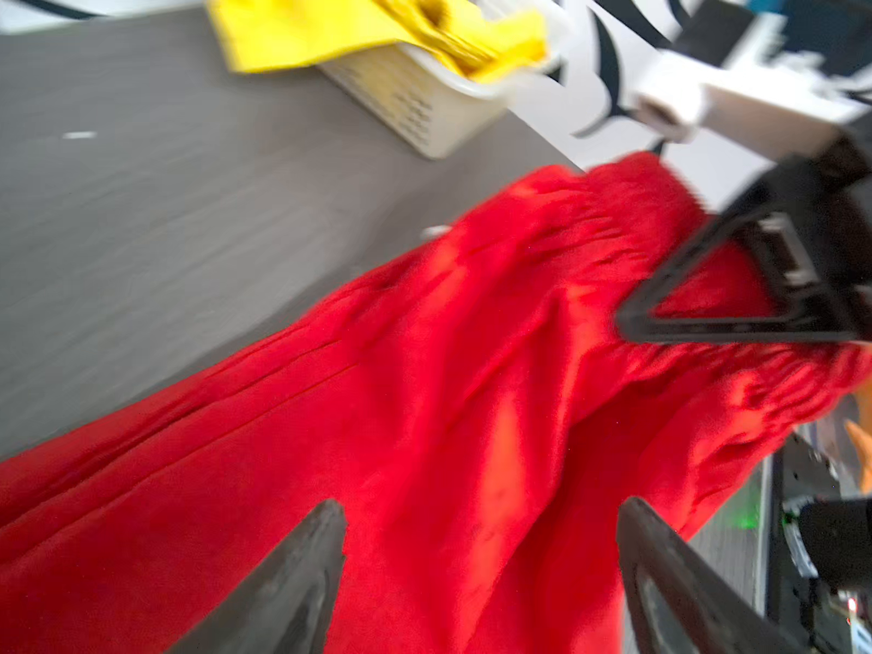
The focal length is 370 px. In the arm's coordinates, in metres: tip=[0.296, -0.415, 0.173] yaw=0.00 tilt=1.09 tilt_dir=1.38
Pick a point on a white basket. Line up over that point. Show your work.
White basket: at (433, 105)
Going straight down, the gripper lands at: (390, 550)
Offset right in the picture: about -0.009 m (as if seen from straight overhead; perspective puts the point's pixel right of the landing spot)
Offset up in the picture: about 0.311 m
Picture right, in the arm's axes = (cos(yaw), sin(yaw)) = (cos(0.00), sin(0.00)) = (1.000, 0.000)
Picture up, in the arm's axes = (-sin(yaw), cos(yaw)) = (0.000, 1.000)
Move = offset right * picture right + offset up * picture up = -0.009 * (1.000, 0.000) + 0.311 * (0.000, 1.000) = (-0.009, 0.311) m
Goal = tip + move = (0.296, -0.415) + (-0.009, 0.311) = (0.287, -0.104) m
Length of the move = sqrt((-0.009)^2 + 0.311^2) = 0.311 m
Lined up before moving (within 0.02 m)? 0.311 >= 0.02, so no
